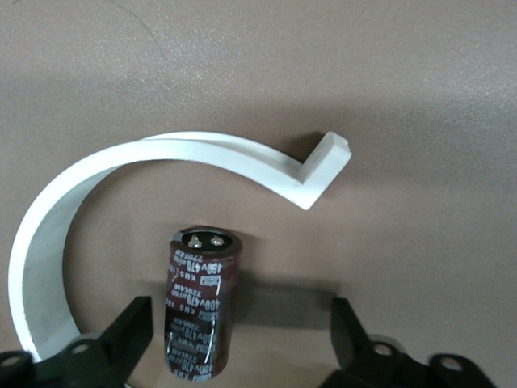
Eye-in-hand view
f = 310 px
<question>What's the distance from the claw tips to the dark brown cylindrical electrolytic capacitor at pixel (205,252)?</question>
<answer>My estimate: 61 mm.</answer>
<question>What lateral offset do the fingertips have to make up to be aligned with the white curved strip?</question>
<answer>My estimate is 92 mm left.</answer>
<question>distance from camera to the white curved strip?</question>
<answer>148 mm or so.</answer>
